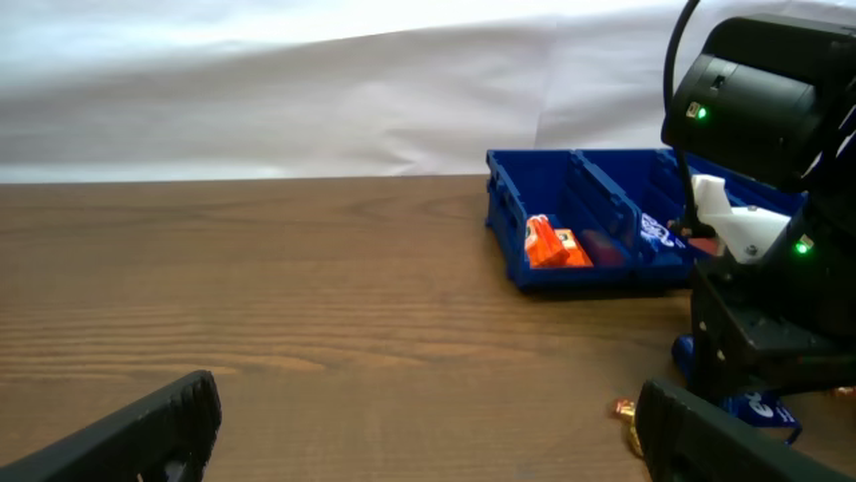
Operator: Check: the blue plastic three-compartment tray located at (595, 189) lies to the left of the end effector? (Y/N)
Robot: N
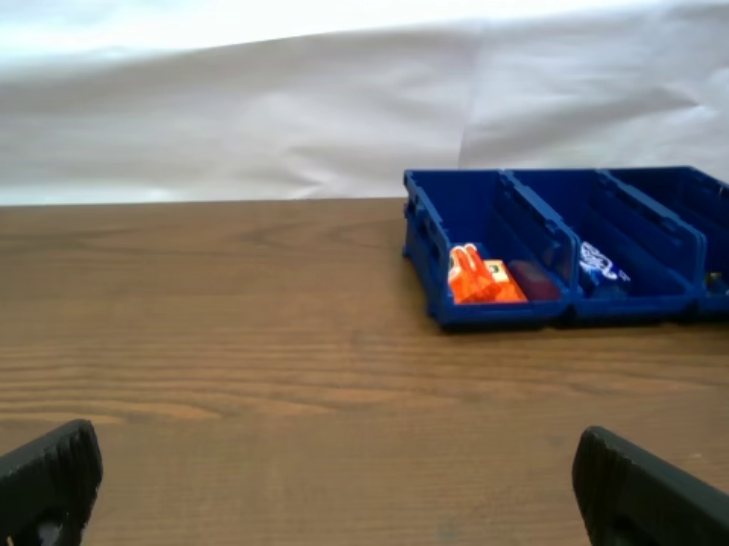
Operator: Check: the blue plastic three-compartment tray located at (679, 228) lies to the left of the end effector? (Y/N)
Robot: N
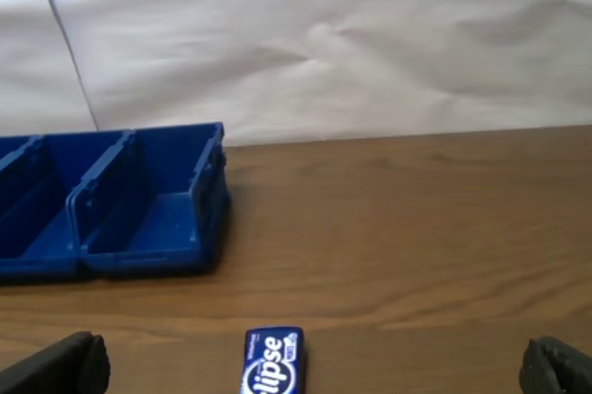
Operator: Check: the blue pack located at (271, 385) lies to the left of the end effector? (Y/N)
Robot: Y
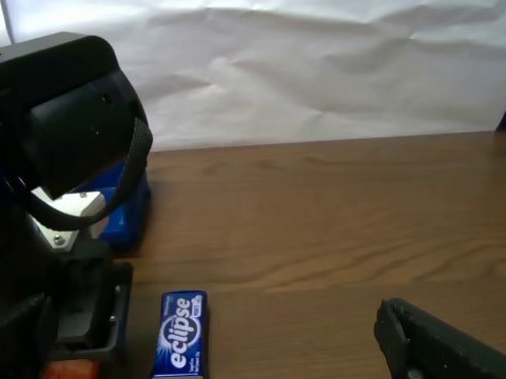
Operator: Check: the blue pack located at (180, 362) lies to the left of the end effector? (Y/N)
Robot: Y
